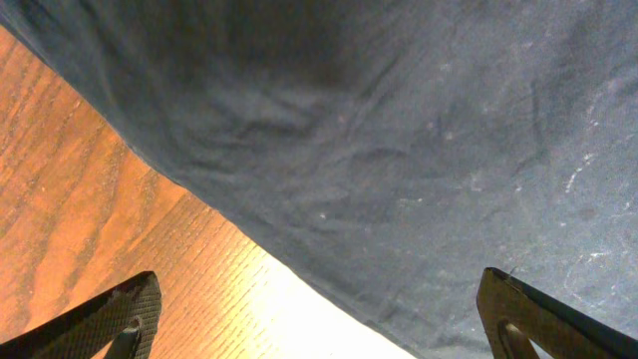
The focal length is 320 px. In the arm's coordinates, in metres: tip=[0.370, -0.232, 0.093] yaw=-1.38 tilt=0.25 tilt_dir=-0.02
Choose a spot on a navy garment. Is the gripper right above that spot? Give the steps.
Navy garment: at (402, 133)
Spot straight below the gripper: (307, 207)
Gap right in the image: about 0.052 m
Gap up in the image: about 0.044 m
Image right, in the arm's axes = (cos(yaw), sin(yaw)) = (cos(-1.38), sin(-1.38)) = (0.190, -0.982)
Image up, in the arm's axes = (-sin(yaw), cos(yaw)) = (0.982, 0.190)
Move = gap right * image right + gap up * image up = 0.052 * (0.190, -0.982) + 0.044 * (0.982, 0.190) = (0.053, -0.043) m
Goal = tip + move = (0.370, -0.232) + (0.053, -0.043) = (0.423, -0.275) m
Length of the move = sqrt(0.053^2 + (-0.043)^2) = 0.068 m
Lined up (within 0.02 m)? 0.068 >= 0.02, so no
